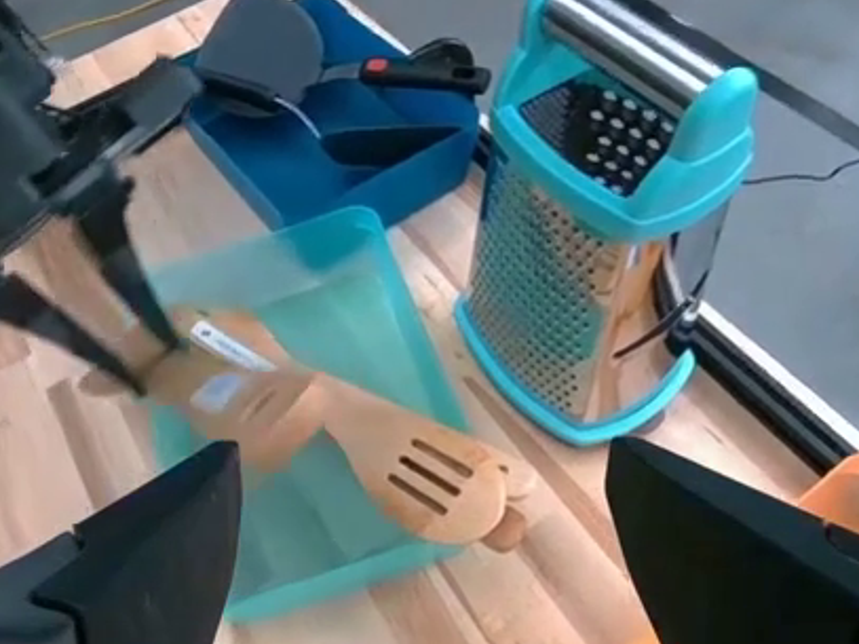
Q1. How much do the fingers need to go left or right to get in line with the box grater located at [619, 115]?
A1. 12.4 centimetres to the right

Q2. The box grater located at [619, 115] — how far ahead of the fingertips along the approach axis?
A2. 29.7 centimetres

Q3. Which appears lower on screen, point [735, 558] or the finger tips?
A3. point [735, 558]

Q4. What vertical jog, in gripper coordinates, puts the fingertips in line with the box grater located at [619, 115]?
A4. 4.3 centimetres up

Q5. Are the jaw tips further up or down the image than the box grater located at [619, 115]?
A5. down

